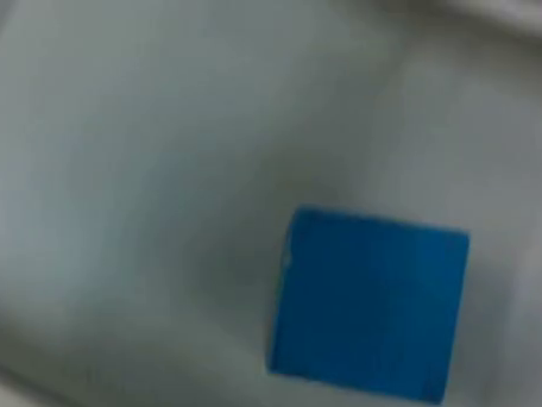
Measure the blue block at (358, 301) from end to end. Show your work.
Physical size ≈ 4.9 cm
Opposite edges: (280, 289), (455, 318)
Apparent size = √((455 - 280)² + (318 - 289)²) = 177 px
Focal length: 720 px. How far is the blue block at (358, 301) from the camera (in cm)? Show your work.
Depth = focal length × physical size / apparent size = 720 × 4.9 / 177 = 19.9 cm
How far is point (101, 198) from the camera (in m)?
0.26
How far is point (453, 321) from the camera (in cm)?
20.2
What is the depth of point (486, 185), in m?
0.25
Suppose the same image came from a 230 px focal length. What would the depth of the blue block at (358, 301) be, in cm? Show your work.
Depth = focal length × physical size / apparent size = 230 × 4.9 / 177 = 6.4 cm
